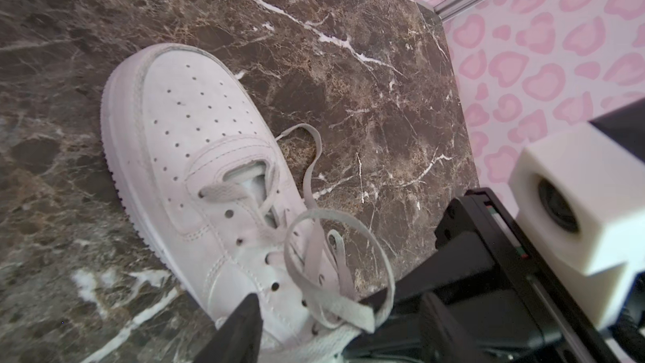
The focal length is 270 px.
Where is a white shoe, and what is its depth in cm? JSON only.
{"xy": [214, 206], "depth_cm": 12.9}
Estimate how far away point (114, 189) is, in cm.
15.5
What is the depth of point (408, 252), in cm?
35.9
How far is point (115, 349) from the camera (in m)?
0.144
